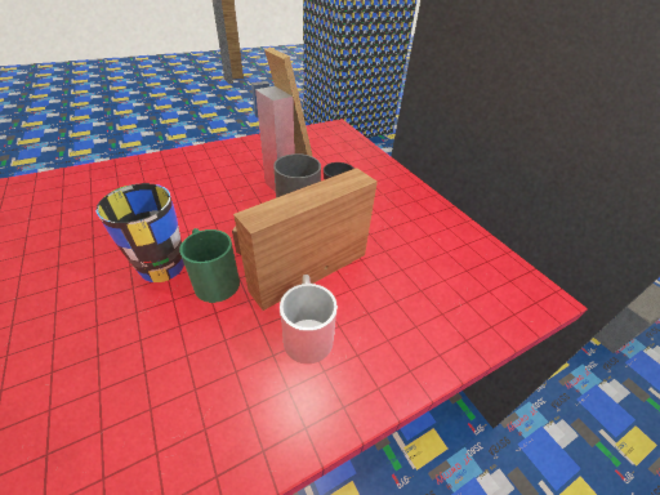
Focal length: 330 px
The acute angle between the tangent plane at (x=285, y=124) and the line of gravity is 0 deg.
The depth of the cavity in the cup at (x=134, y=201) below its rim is 11.9 centimeters.
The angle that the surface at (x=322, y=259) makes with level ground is 89 deg.
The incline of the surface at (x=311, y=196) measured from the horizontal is 0 deg.
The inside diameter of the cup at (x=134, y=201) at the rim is 8.4 centimeters.
